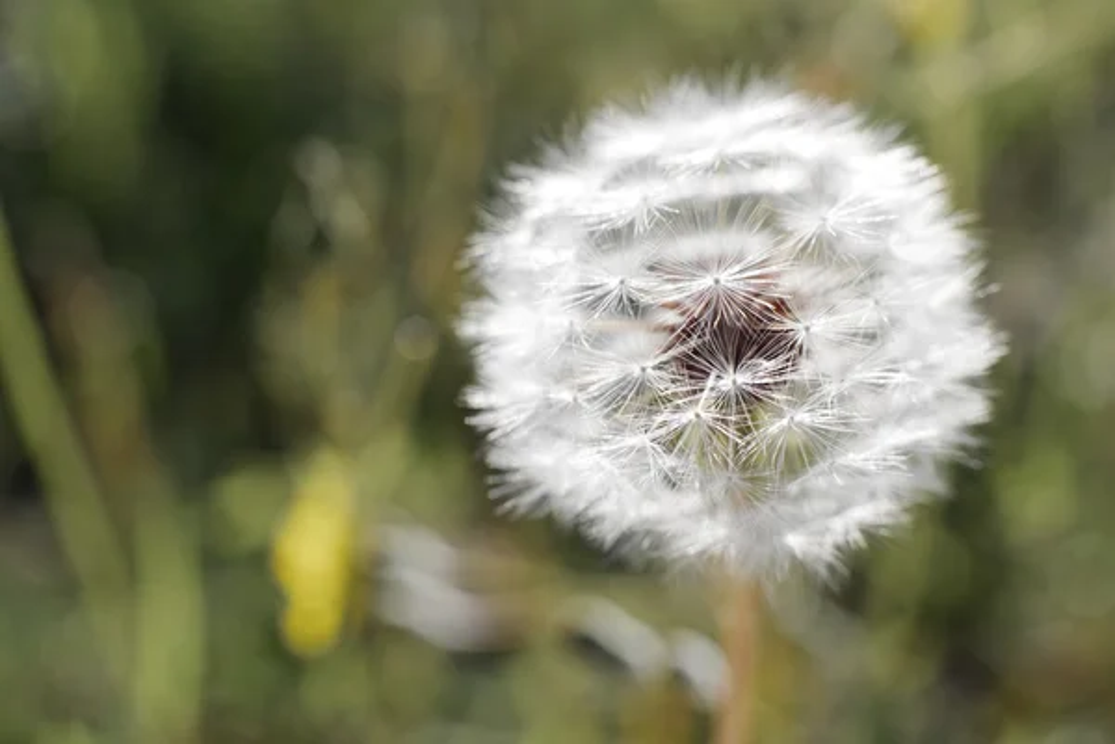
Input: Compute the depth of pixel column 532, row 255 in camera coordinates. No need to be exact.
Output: Its depth is about 181mm.
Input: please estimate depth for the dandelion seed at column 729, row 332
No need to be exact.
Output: 171mm from the camera.
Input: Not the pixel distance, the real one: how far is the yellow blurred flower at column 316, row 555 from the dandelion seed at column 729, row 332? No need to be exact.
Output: I get 59mm.
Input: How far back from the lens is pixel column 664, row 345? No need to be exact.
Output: Roughly 174mm.
